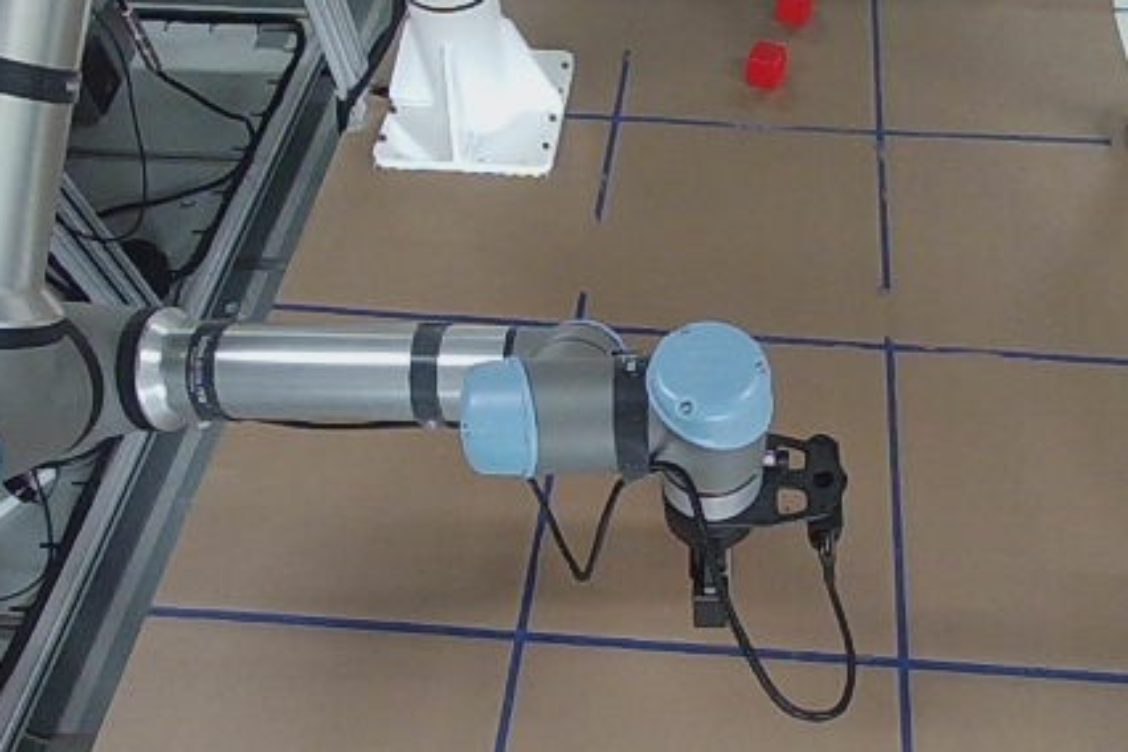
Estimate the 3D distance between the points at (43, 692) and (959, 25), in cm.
198.2
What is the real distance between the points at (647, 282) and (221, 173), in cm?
165.0
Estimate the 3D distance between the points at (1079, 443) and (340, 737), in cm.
87.2
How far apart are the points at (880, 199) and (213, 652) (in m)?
1.003
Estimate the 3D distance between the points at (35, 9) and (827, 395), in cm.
86.6
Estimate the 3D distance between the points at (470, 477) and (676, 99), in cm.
70.1
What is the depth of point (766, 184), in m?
1.405
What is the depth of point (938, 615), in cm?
103.3
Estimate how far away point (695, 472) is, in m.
0.630
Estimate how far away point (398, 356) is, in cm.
72.3
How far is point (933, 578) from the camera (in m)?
1.061
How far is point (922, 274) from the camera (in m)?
1.312
